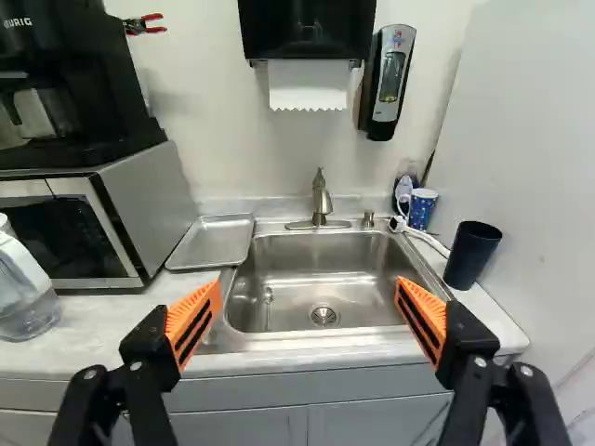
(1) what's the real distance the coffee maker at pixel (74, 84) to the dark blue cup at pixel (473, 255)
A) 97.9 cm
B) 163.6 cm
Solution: A)
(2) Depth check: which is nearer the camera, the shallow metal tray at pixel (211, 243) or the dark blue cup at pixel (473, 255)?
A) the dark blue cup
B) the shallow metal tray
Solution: A)
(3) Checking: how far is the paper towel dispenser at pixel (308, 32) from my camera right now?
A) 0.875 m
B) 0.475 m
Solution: B)
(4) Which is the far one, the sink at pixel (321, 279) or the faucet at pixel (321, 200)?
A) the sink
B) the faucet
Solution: A)
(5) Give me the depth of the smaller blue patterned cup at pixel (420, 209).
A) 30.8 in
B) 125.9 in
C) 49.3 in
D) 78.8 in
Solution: A)
